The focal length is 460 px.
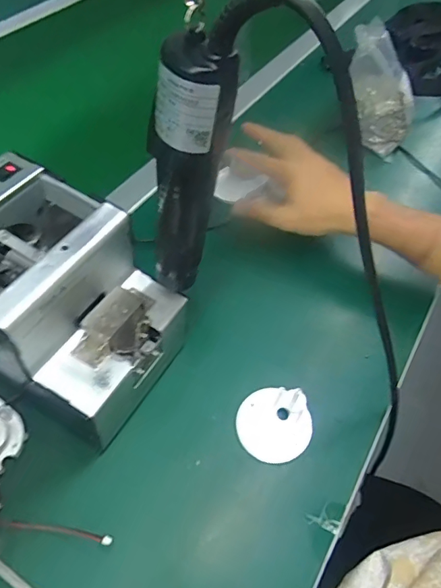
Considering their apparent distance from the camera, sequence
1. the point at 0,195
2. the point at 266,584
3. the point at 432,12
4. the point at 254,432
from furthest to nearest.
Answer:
the point at 432,12, the point at 266,584, the point at 254,432, the point at 0,195

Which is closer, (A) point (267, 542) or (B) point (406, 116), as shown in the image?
(A) point (267, 542)

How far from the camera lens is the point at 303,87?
0.861m

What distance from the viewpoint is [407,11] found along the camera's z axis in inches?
34.12

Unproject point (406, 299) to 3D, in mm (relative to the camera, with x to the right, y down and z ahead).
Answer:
(227, 6, 564)

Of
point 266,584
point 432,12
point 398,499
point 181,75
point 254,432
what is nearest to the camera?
point 181,75

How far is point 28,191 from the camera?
36.4 cm

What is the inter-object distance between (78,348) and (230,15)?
25.1cm

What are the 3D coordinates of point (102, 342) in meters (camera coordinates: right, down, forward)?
(-0.085, 0.034, 0.335)

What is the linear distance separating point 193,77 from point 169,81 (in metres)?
0.013

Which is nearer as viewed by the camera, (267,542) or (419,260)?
(419,260)

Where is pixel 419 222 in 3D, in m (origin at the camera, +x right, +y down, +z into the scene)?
(0.196, -0.070, 0.453)

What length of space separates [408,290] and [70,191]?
0.403m

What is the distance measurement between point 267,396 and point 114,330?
158mm

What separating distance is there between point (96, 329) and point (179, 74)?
0.630ft

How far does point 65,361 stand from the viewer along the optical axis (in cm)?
34.3

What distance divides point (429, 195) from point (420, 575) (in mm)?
448

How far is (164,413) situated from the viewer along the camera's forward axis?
52.7 cm

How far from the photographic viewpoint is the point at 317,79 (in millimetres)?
830

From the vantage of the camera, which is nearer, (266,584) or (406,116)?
(266,584)

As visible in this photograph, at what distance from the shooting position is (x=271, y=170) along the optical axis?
20.21 inches

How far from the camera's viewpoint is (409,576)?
0.415m

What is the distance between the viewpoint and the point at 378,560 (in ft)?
1.412
